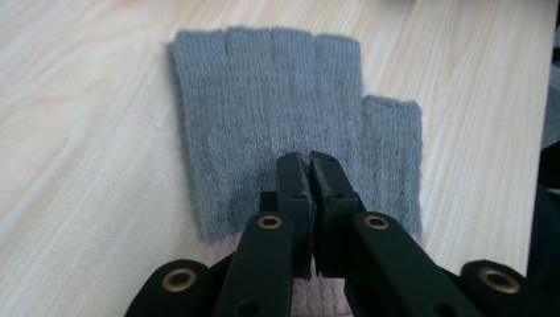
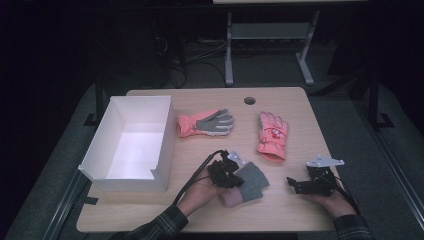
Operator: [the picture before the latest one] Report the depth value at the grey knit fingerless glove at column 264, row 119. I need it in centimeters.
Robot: 12.6 centimeters
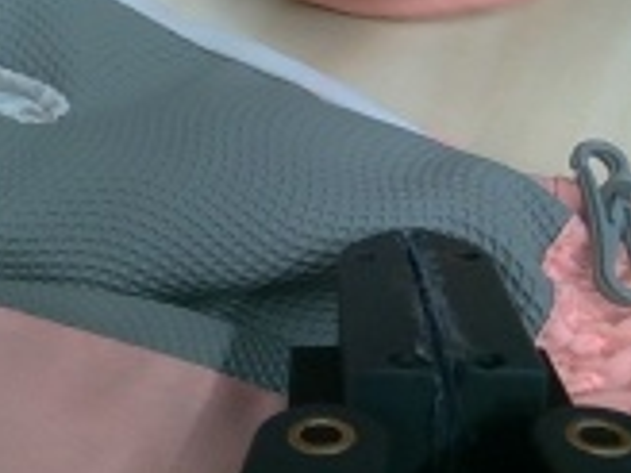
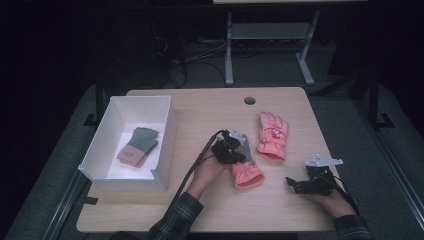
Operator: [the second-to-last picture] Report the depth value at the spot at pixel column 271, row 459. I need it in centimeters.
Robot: 6.9 centimeters
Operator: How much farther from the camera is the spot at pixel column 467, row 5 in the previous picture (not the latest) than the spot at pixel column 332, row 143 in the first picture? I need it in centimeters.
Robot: 4.0 centimeters
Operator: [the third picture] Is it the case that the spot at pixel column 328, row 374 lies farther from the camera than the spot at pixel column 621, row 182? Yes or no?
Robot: no
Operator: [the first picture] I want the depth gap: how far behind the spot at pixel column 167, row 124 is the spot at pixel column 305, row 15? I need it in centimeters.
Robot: 3.5 centimeters
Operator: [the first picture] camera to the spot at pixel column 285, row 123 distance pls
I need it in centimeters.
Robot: 12.8 centimeters
